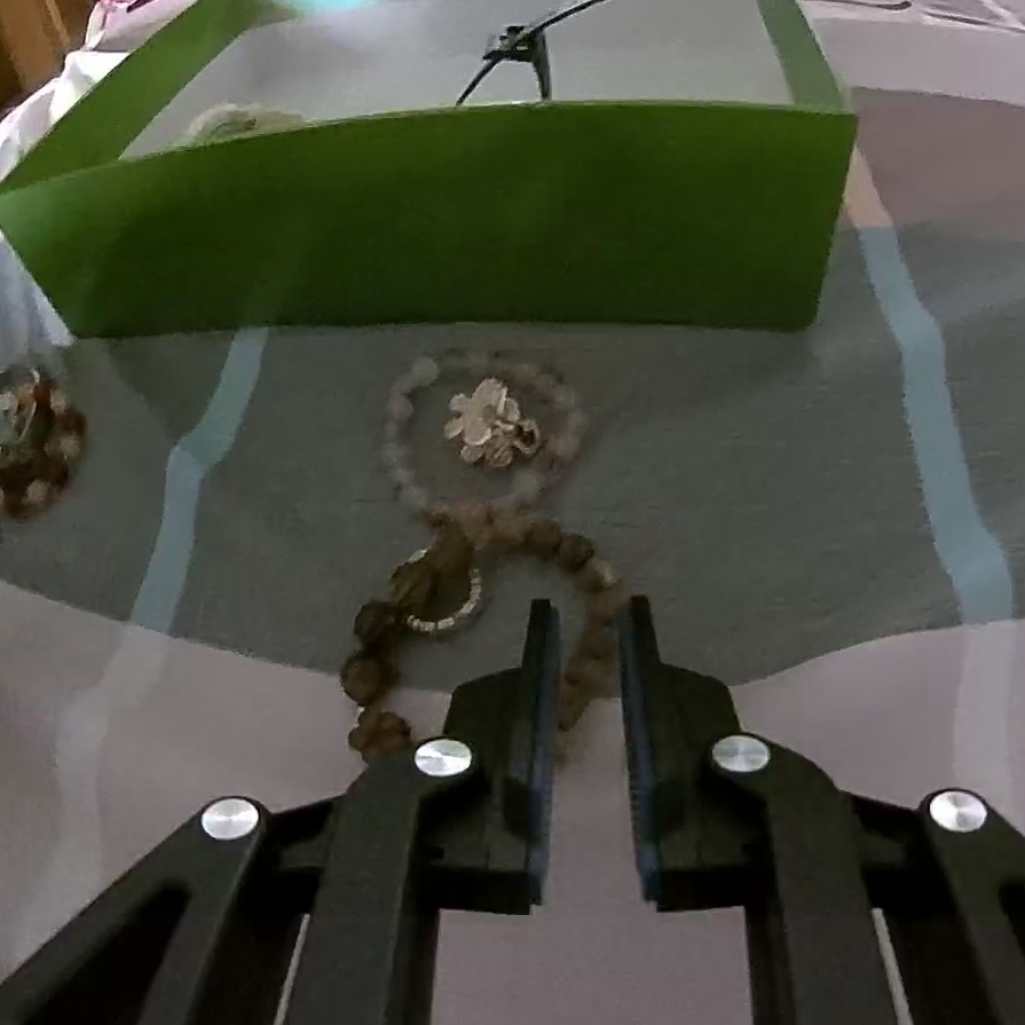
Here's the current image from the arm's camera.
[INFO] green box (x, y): (443,236)
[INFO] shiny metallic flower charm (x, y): (489,419)
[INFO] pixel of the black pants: can't see any black pants
